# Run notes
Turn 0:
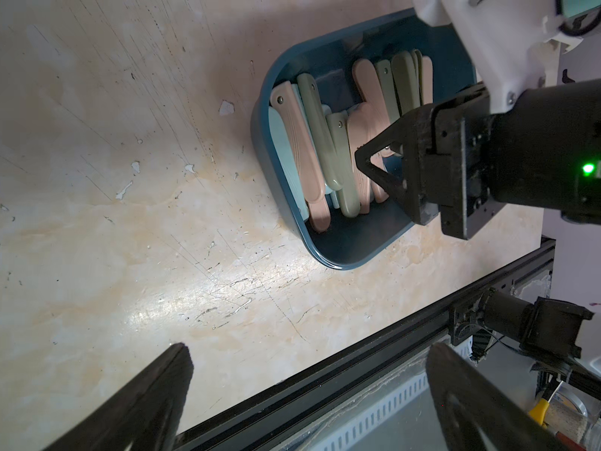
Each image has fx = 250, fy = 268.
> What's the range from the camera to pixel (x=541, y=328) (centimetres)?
36.7 centimeters
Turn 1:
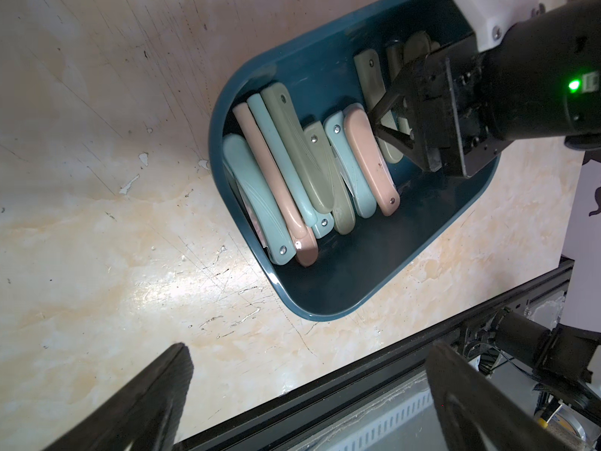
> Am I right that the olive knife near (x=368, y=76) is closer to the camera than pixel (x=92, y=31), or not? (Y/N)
N
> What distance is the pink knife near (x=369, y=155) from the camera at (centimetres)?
21.4 centimeters
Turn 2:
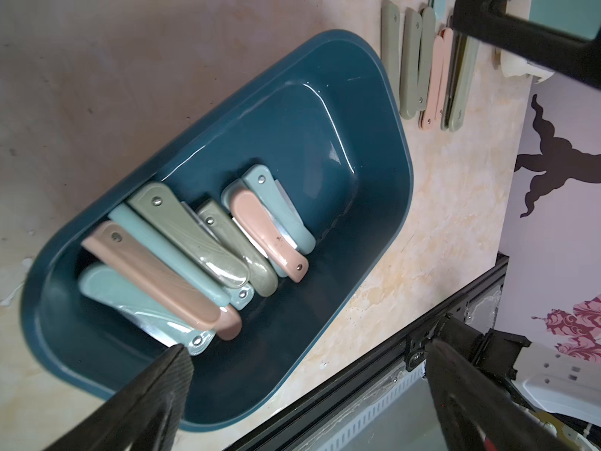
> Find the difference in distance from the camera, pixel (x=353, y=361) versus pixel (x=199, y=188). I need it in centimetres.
17.9 centimeters
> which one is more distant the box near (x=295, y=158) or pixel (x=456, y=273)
pixel (x=456, y=273)
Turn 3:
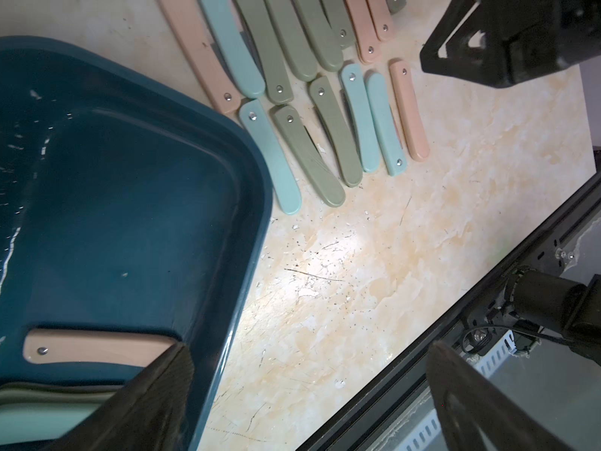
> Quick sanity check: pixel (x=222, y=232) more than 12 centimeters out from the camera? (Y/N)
Y
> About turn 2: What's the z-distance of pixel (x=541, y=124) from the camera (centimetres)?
55.5 centimeters
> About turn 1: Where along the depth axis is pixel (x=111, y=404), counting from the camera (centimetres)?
7.1 centimeters
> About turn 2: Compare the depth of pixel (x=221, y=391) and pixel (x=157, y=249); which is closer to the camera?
pixel (x=157, y=249)
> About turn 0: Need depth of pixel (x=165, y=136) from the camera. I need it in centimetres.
18.8 centimeters
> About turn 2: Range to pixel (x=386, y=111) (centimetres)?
19.8 centimeters
